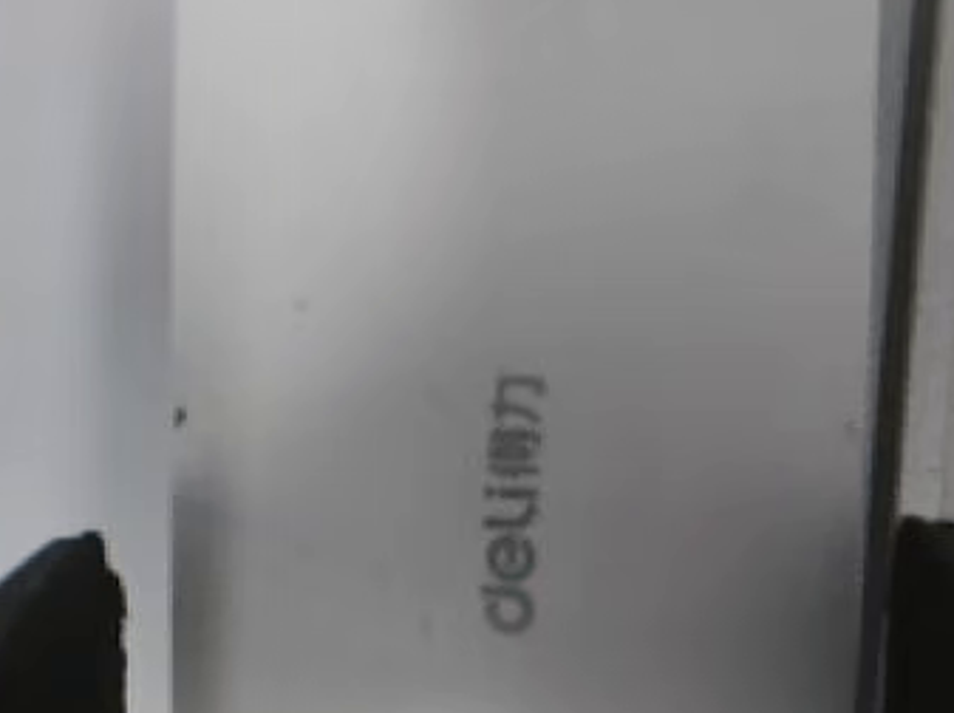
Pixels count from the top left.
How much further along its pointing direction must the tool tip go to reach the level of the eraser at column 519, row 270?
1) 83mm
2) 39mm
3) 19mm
3

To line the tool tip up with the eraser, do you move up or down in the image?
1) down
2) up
2

